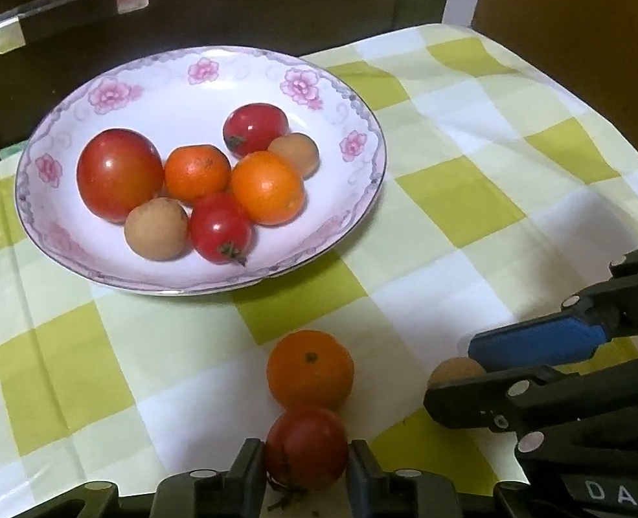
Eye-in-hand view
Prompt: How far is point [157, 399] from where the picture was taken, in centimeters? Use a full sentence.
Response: From where the picture was taken, point [157, 399] is about 18.2 centimeters away.

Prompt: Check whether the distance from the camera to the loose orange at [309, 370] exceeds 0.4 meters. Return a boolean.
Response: false

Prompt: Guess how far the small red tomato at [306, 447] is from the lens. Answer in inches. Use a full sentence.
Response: Relative to the camera, the small red tomato at [306, 447] sits at a depth of 5.6 inches.

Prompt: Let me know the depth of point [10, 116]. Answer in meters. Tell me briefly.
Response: The camera sees point [10, 116] at a depth of 0.256 meters.

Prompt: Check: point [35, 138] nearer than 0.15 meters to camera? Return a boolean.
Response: false

